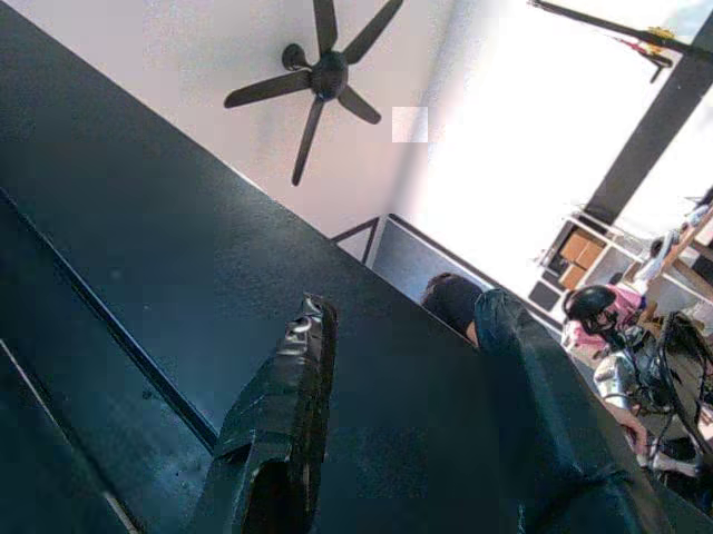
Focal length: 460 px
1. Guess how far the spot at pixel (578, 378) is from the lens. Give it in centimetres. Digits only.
7.2
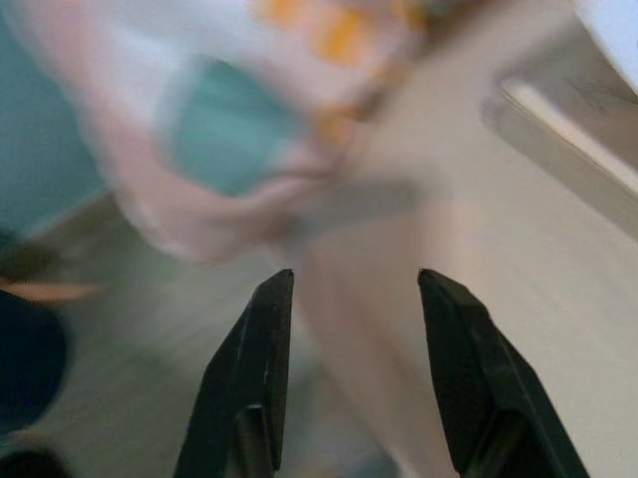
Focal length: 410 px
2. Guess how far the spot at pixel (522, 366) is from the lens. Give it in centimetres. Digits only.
7.4
